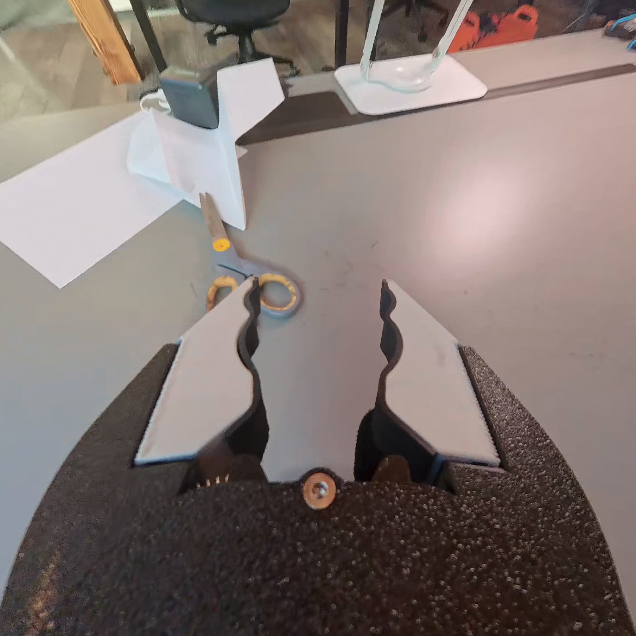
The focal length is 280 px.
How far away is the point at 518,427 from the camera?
2.65 inches

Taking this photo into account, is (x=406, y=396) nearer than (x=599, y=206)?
Yes

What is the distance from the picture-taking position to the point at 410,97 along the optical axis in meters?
0.445

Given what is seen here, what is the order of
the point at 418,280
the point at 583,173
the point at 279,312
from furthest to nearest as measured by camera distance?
1. the point at 583,173
2. the point at 418,280
3. the point at 279,312

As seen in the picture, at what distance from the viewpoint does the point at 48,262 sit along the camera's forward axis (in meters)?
0.305

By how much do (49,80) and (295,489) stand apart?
3165 millimetres

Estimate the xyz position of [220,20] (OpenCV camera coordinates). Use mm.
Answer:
(-477, -1462, 1366)

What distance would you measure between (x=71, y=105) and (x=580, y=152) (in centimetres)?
263.4

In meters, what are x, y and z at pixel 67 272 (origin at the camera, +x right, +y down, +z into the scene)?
(-0.259, -0.048, 0.299)

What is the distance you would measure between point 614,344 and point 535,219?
0.507ft

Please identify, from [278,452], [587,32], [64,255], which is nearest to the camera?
[278,452]

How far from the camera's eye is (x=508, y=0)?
173.9cm

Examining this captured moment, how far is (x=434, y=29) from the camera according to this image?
7.526 feet

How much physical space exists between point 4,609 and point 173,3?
4.209 metres

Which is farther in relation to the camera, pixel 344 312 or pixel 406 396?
pixel 344 312

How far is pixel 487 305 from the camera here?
0.266 meters

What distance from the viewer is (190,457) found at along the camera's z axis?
6.3 cm

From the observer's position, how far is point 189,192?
0.335 meters

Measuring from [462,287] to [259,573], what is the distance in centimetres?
28.6

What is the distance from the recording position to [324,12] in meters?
2.578

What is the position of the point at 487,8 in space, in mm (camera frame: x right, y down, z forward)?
(1075, -1966, 1724)

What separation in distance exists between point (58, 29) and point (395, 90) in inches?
147.60

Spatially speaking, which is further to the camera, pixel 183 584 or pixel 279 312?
pixel 279 312
